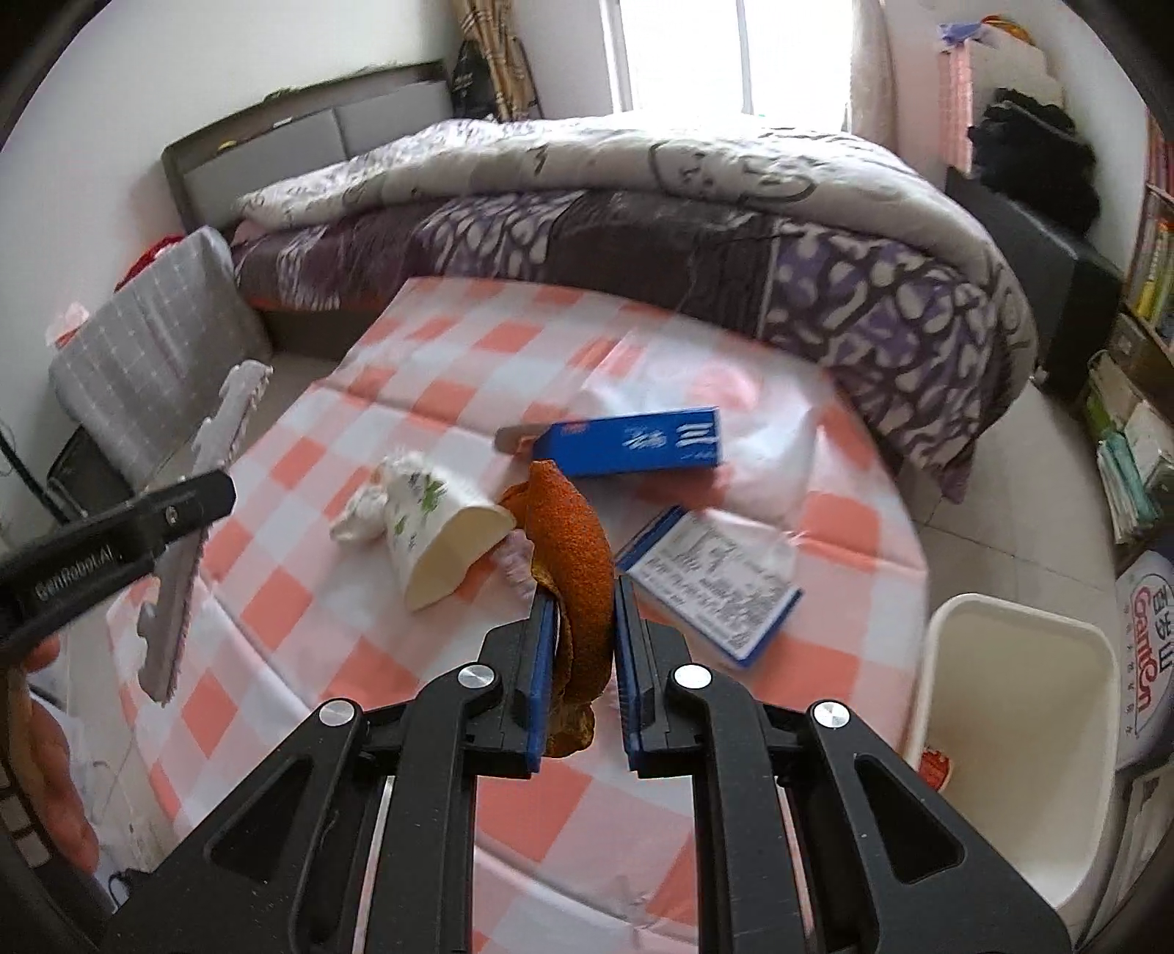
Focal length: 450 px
Operator: Towing the orange peel at [572, 536] and the paper cup at [441, 528] away from the lens together, is the paper cup at [441, 528] the trailing one?
Robot: no
Operator: After trading the spots of the orange peel at [572, 536] and the crumpled tissue at [359, 514], which way would the crumpled tissue at [359, 514] have moved in the picture, left or right?
Robot: right
